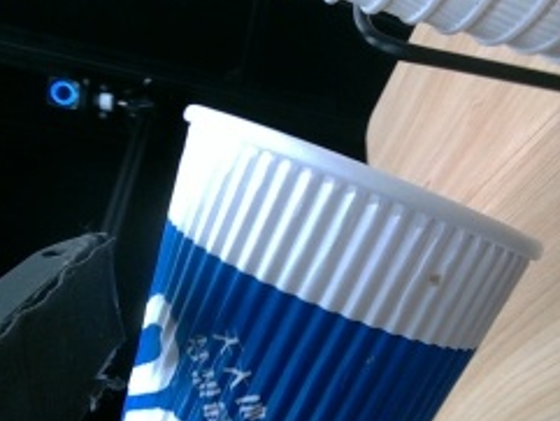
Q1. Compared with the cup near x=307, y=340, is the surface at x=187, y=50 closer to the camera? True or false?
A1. false

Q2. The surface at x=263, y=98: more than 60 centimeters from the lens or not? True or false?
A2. true

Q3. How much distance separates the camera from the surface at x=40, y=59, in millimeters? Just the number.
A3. 1325

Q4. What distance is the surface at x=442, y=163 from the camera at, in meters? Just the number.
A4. 0.397

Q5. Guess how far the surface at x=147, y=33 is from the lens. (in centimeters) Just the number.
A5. 135.7

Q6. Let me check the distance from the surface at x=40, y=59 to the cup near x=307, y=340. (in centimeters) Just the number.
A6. 145.0

